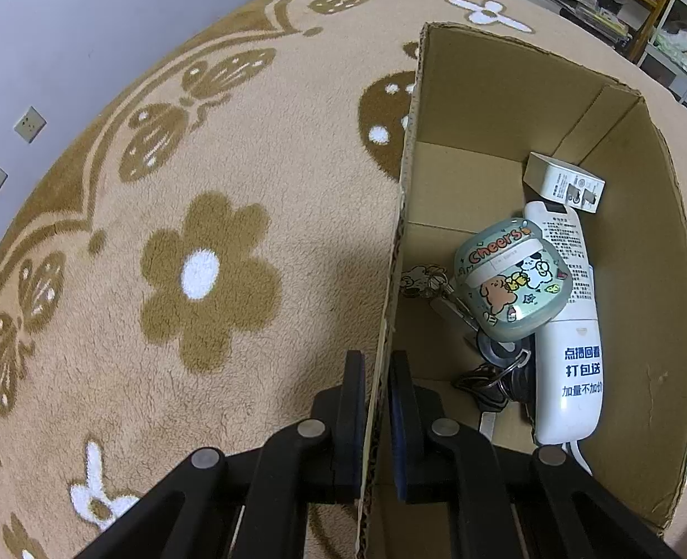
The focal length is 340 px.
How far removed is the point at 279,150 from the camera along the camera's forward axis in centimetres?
24.8

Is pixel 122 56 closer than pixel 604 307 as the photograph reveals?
No

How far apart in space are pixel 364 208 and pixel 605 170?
0.555 feet

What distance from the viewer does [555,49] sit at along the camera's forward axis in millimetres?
274

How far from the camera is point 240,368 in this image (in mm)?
202

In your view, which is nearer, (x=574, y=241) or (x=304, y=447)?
(x=304, y=447)

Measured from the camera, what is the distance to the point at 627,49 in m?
0.587

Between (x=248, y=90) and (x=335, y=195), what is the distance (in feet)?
0.496

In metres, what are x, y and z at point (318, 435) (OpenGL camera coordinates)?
(-0.007, -0.038, -0.077)

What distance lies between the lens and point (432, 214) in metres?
0.218

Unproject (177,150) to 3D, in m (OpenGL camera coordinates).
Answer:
(-0.149, 0.111, -0.263)

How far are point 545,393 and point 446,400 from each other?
0.059m

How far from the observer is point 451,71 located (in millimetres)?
164

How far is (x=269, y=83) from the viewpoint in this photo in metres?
0.276

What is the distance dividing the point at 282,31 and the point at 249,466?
40.8 cm

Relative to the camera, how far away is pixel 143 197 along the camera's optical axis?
0.826ft

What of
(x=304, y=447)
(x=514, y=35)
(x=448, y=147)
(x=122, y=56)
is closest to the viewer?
(x=304, y=447)

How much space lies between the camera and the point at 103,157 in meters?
0.283

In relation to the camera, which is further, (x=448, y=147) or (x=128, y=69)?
(x=128, y=69)

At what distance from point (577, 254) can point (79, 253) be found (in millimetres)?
381

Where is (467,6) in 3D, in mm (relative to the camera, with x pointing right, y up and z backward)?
(144, 336, -304)

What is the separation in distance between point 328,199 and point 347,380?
0.155m

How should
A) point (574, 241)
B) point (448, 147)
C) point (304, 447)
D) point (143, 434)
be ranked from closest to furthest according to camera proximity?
point (304, 447) → point (574, 241) → point (143, 434) → point (448, 147)
